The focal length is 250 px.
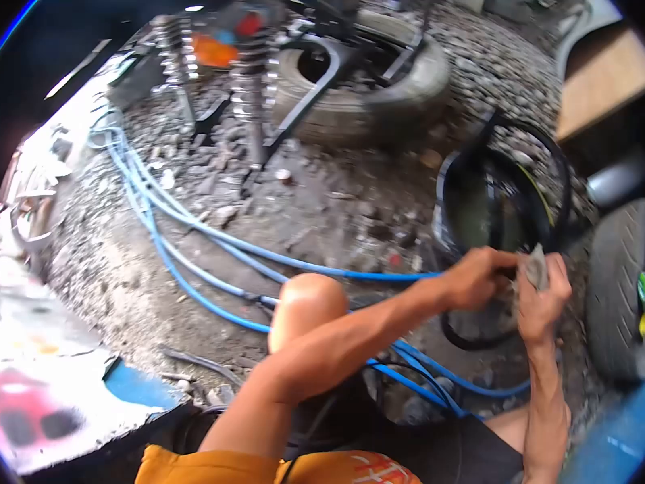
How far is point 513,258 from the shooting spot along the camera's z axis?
0.26 metres

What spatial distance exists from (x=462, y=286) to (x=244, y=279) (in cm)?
50.9

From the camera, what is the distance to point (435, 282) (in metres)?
0.28

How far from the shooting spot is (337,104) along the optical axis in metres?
0.50

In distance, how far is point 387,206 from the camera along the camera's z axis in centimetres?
62.3

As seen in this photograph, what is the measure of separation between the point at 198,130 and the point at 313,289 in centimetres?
44.8

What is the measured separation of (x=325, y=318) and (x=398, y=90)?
0.54 m

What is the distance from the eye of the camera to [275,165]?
0.70 metres

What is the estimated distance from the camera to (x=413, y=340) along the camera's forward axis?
1.820ft

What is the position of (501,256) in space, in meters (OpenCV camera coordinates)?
(0.231, 0.016, 0.260)

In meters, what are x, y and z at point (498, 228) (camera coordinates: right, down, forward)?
(0.321, -0.027, 0.370)

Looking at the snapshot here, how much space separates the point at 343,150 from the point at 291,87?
229mm

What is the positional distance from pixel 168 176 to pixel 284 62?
0.56m

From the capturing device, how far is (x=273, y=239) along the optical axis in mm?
633

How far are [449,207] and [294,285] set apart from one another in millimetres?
319

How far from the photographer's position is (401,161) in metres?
0.65

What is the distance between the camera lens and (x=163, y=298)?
643 mm

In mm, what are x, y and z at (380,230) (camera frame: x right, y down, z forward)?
(147, -29, 617)
